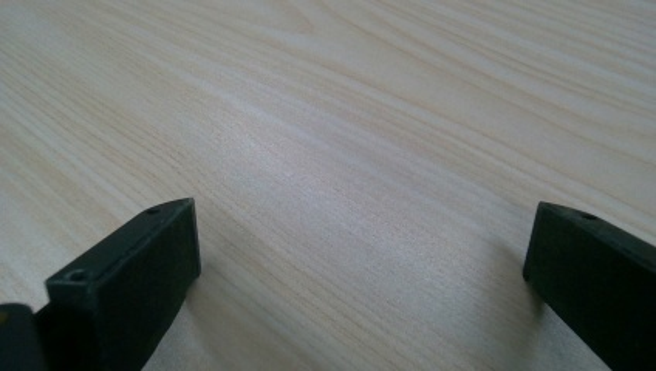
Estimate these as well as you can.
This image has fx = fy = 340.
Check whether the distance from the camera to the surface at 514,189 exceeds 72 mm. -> yes
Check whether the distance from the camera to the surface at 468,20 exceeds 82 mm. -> yes
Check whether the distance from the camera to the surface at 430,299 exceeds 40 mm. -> yes
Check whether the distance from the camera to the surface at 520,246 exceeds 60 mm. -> yes
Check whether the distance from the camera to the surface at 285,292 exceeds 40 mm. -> yes
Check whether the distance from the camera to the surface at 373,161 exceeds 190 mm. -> no
